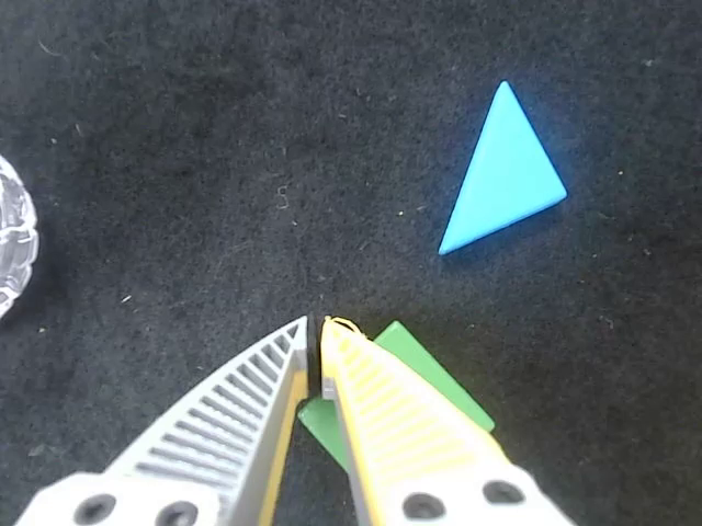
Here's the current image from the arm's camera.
Find the light blue triangle and give the pixel. Write missing for anything that's not in the picture.

(501, 174)

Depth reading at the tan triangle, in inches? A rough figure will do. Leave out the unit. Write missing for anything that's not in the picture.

missing

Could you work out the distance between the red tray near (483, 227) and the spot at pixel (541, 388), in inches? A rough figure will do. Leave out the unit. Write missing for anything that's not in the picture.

missing

